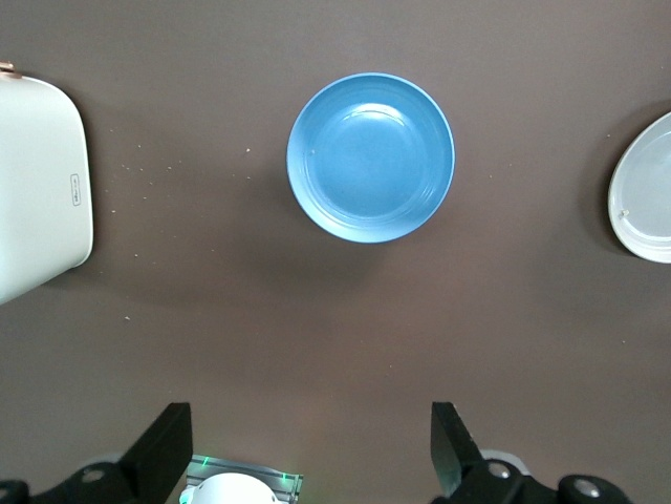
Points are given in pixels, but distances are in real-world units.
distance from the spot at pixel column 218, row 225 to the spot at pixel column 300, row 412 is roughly 32 centimetres
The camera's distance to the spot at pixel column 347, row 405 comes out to 64 centimetres.
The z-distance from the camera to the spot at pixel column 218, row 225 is 54 centimetres.
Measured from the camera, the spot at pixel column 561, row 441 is 66 centimetres away.
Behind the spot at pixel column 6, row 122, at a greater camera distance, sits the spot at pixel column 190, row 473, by 31 centimetres.
